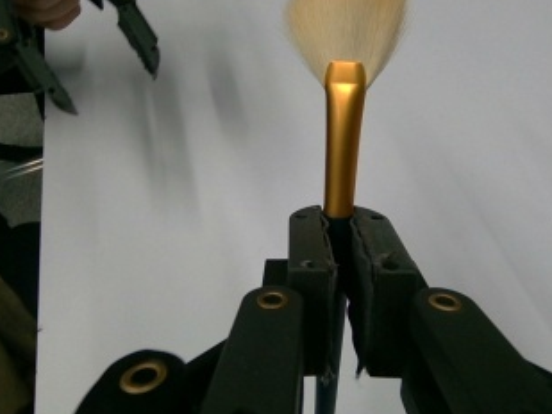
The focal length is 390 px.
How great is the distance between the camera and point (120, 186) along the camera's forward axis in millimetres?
302

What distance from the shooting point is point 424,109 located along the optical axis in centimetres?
28.0

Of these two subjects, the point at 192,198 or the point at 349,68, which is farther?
the point at 192,198

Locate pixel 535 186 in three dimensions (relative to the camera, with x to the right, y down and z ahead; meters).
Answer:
(0.161, -0.013, 0.232)

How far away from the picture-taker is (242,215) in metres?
0.265

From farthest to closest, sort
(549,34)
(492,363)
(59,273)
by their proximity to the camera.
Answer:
(549,34) → (59,273) → (492,363)

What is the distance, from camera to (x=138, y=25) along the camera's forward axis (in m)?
0.240

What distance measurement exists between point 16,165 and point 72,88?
3.484 ft

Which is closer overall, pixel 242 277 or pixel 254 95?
pixel 242 277

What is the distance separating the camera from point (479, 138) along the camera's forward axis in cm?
25.8

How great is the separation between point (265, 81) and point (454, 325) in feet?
0.981

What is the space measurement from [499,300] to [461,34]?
0.226 metres

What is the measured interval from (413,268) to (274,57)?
12.07 inches

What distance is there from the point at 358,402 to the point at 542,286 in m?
0.118

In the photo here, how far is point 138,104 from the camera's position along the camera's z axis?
347 mm

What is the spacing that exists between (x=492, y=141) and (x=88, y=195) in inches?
11.62

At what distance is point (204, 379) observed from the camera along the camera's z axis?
2.53 inches

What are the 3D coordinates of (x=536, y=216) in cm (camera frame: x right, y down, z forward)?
(15.6, 0.6, 22.2)

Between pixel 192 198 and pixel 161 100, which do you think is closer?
pixel 192 198

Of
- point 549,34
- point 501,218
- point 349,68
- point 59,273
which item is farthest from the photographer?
point 549,34

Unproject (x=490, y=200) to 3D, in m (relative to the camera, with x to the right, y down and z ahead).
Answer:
(0.133, -0.004, 0.233)

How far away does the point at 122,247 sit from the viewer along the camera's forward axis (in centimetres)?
27.2

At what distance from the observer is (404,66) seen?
306 mm
